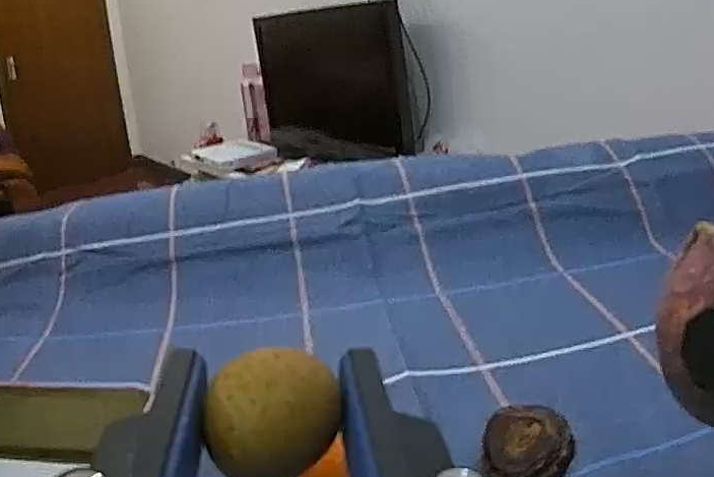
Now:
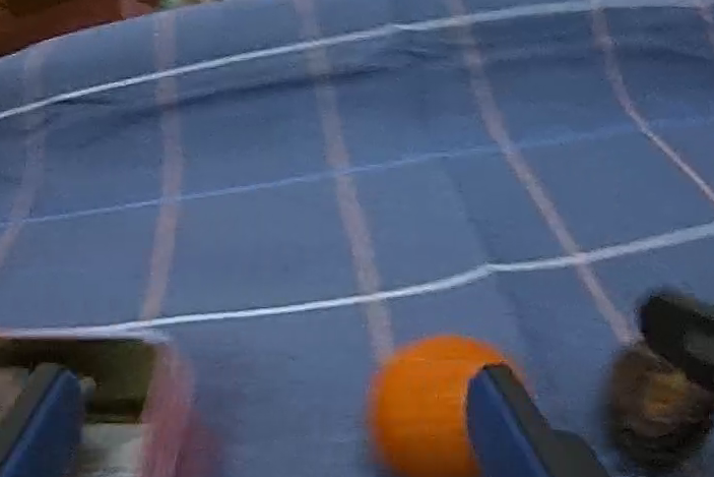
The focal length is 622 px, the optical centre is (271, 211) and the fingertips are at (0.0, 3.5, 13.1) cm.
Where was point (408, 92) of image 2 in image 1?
[363, 253]
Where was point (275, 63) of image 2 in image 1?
[259, 230]
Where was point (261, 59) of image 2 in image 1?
[248, 226]
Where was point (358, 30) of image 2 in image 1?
[326, 204]
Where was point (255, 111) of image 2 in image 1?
[240, 266]
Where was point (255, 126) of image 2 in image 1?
[240, 278]
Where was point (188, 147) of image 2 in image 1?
[186, 292]
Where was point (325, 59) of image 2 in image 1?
[299, 228]
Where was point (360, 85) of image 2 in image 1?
[324, 248]
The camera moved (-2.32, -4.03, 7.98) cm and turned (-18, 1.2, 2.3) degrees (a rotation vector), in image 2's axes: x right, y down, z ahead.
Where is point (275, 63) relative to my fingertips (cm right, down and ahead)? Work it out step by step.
Match in image 1: (259, 230)
Lens distortion: too large to triangulate
Depth: about 35.4 cm
Right of the camera: about 0.3 cm
Down from the camera: about -8.6 cm
From the fingertips = (right, down, depth) - fingertips = (0.3, -8.6, 35.4) - (0.0, 3.5, 13.1) = (0.3, -12.1, 22.3) cm
Between the fingers? no
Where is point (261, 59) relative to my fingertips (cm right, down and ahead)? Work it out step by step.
Match in image 1: (248, 226)
Lens distortion: too large to triangulate
Depth: about 35.5 cm
Right of the camera = (x - centre x) * depth / focal length = (261 - 271) * 35.5 / 622 = -0.6 cm
Down from the camera = (y - centre y) * depth / focal length = (59 - 211) * 35.5 / 622 = -8.7 cm
From the fingertips = (right, down, depth) - fingertips = (-0.6, -8.7, 35.5) - (0.0, 3.5, 13.1) = (-0.6, -12.2, 22.4) cm
Between the fingers? no
